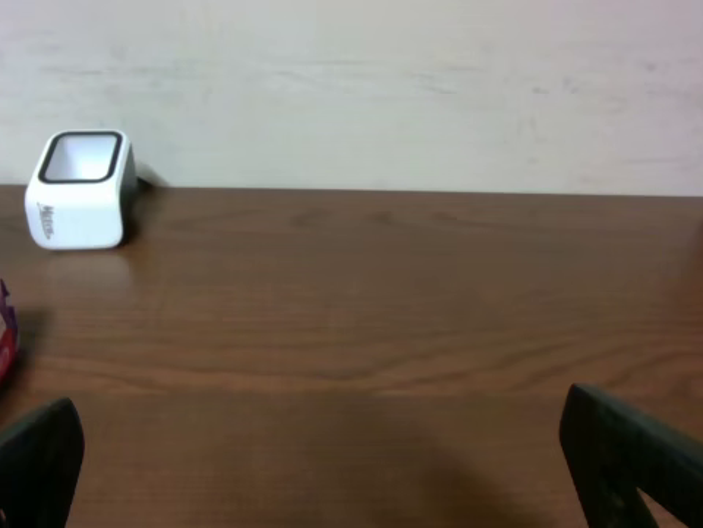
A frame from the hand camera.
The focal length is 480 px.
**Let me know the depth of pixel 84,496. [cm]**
23.8 cm from the camera.

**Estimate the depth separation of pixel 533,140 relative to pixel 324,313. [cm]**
Around 20.4 cm, I think.

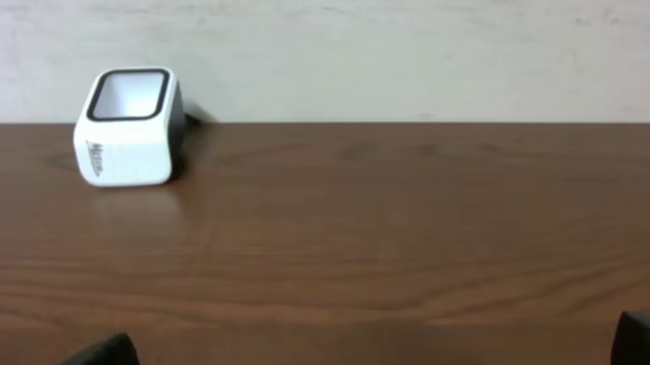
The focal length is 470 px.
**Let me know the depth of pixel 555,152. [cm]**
51.7 cm from the camera.

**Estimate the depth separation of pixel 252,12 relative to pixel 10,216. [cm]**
Around 10.0 cm, I think.

